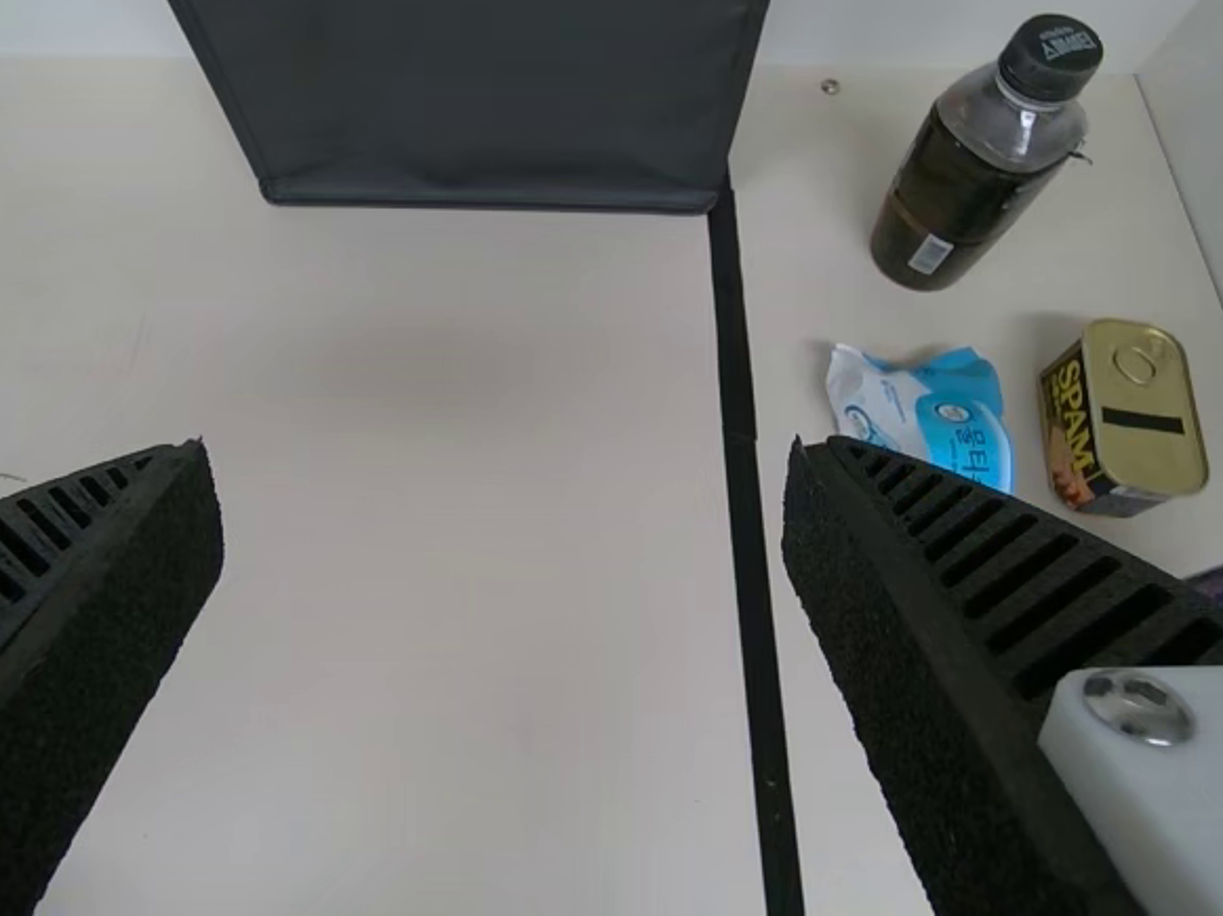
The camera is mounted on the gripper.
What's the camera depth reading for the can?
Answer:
The can lies at roughly 44.3 centimeters from the camera.
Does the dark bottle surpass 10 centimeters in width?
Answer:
No.
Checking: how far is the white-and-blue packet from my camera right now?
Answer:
From the viewpoint of this photo, the white-and-blue packet is 43.2 centimeters away.
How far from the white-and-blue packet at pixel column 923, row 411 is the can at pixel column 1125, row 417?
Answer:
The distance of the can from the white-and-blue packet is about 11.6 centimeters.
